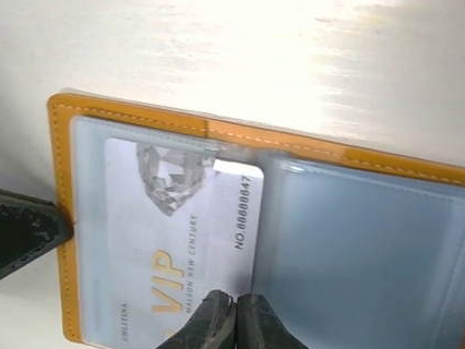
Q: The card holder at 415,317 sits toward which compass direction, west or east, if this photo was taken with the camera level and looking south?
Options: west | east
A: west
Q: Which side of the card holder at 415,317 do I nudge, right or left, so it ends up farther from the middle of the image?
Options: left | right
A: left
